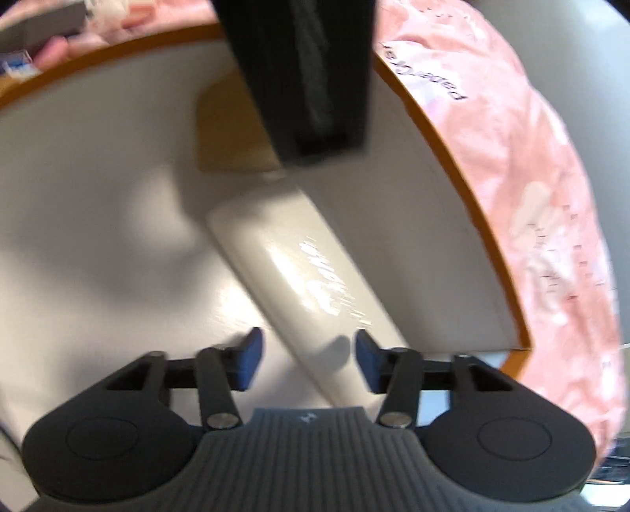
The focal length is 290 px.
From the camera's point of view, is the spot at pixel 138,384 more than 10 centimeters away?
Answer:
no
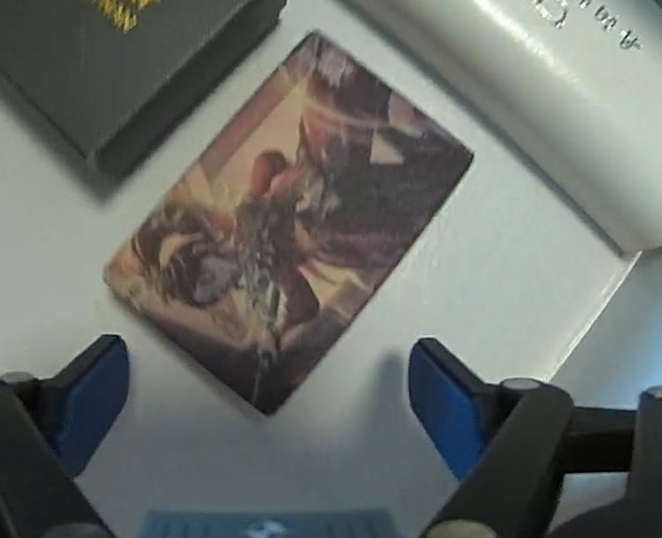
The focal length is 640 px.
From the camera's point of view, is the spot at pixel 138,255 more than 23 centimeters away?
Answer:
no
